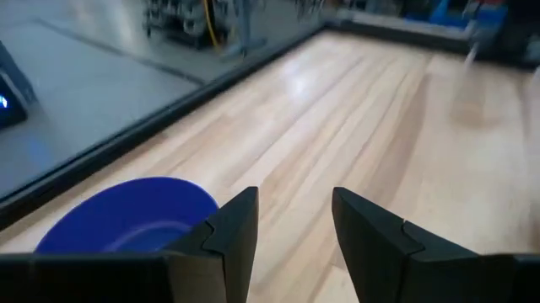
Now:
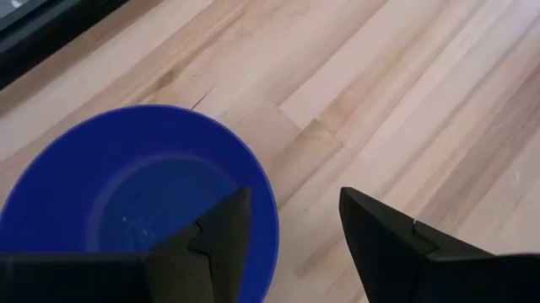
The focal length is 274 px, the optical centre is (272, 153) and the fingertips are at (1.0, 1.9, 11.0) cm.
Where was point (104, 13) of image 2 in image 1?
[114, 158]
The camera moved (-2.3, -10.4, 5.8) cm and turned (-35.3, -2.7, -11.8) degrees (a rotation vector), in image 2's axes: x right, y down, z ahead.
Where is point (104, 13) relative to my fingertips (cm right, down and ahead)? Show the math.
In image 1: (114, 158)
Lens distortion: small
Corrected for the turn = (114, 158) rotated by (35.3, 2.7, 11.8) degrees = (117, -73)
Parallax in y = -73 - 13 = -86 px
Pixels from centre = -73 - 153 = -226 px
Depth = (focal length * move down - pixels from centre * move ahead) / parallax = (274 * (-10.4) - (-226) * 5.8) / (-86) = (-2849.6 - (-1310.8)) / (-86) = -1538.8 / (-86) = 17.9 cm
Right of the camera ≈ -11.1 cm
Down from the camera ≈ -9.3 cm
From the fingertips = (right, down, depth) - fingertips = (-11.1, -9.3, 17.9) - (1.0, 1.9, 11.0) = (-12.1, -11.2, 6.9) cm
Between the fingers? no
